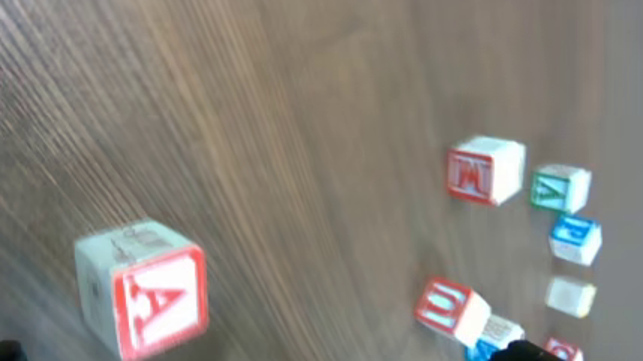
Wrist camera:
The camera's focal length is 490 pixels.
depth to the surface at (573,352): 52 cm
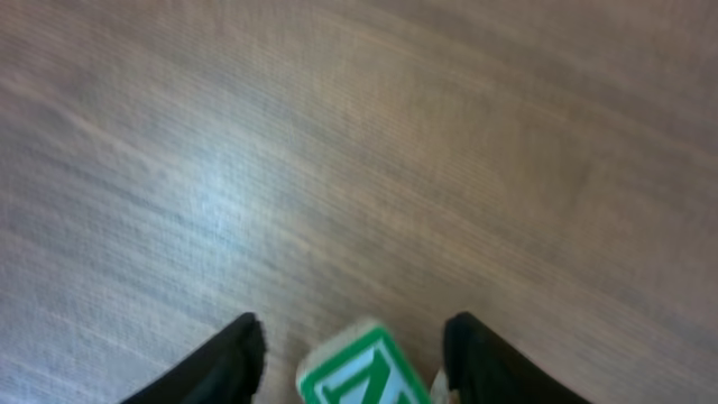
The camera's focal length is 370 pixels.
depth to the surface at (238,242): 14 cm
